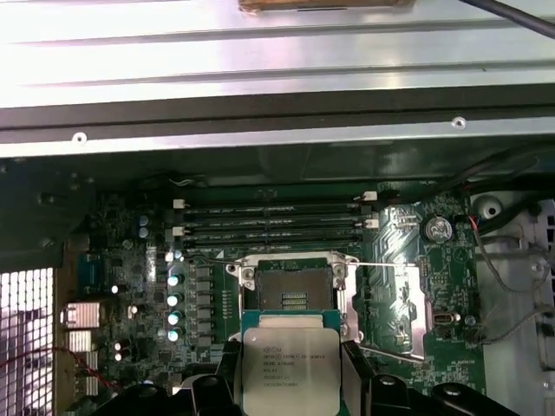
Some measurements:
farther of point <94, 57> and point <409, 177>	Point <94, 57>
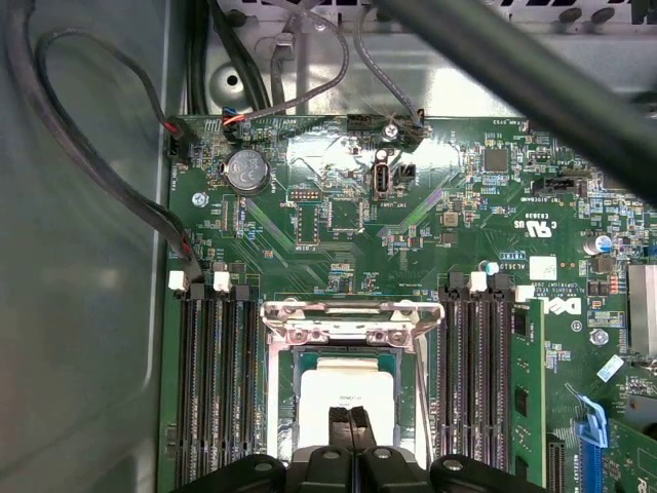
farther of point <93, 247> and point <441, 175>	Point <441, 175>
